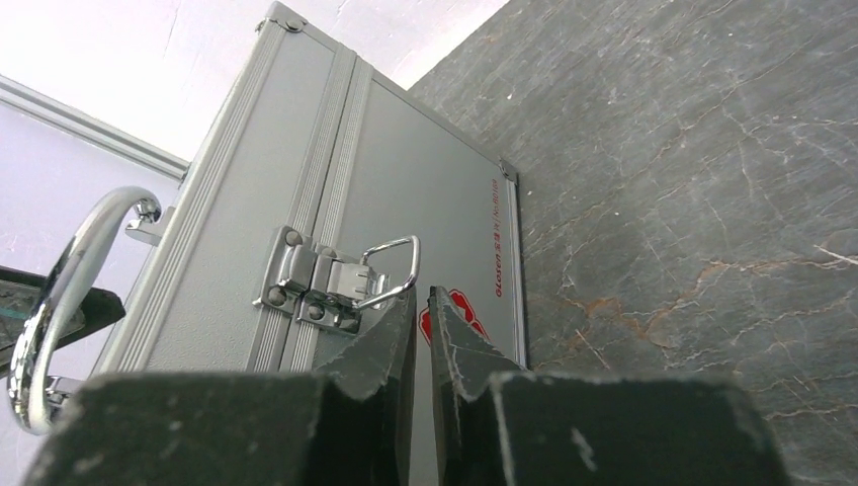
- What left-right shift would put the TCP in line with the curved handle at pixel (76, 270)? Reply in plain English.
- 117 mm left to line up with the curved handle at pixel (76, 270).
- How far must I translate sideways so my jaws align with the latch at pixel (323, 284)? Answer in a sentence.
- My estimate is 32 mm left.
